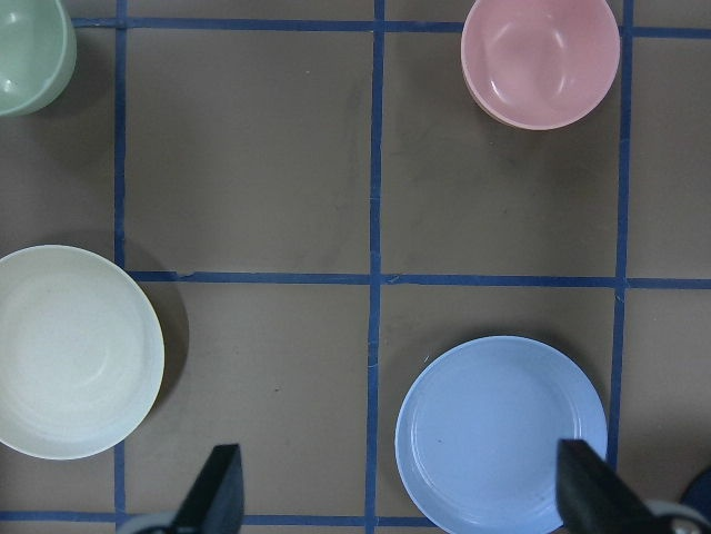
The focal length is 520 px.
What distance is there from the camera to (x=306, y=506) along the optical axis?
508mm

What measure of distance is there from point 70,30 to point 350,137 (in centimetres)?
26.0

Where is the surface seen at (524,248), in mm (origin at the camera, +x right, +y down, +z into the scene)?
(161, -18, 499)

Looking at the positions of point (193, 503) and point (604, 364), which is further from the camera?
point (604, 364)

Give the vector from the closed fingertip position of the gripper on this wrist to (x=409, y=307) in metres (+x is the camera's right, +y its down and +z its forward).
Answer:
(0.038, -0.018, 0.341)

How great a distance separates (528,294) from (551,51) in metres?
0.23

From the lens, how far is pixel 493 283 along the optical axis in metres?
0.50

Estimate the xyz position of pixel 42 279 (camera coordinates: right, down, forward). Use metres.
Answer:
(-0.298, 0.012, 0.487)

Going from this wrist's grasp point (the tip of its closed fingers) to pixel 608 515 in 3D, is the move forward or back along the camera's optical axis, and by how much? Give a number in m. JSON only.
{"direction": "back", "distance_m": 0.044}

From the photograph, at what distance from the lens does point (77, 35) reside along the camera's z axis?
0.49 m

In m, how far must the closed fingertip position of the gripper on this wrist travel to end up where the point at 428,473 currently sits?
0.38

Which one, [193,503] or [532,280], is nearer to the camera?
[193,503]

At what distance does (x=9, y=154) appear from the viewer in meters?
0.49

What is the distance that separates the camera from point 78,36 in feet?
1.60

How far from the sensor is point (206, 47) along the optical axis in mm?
489

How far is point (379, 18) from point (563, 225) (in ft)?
0.87

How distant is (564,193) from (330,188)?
0.23 metres

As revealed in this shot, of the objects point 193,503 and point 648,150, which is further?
point 648,150

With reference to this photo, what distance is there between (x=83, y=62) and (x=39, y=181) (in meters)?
0.12

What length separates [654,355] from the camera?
50.5 cm

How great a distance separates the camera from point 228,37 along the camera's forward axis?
1.604 feet

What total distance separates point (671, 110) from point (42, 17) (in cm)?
60.1

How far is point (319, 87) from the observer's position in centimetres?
49.1

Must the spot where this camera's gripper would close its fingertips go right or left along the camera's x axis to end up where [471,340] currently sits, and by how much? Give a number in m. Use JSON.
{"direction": "right", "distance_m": 0.093}

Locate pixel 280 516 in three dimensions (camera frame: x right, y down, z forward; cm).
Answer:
(-7.6, 24.6, 50.9)
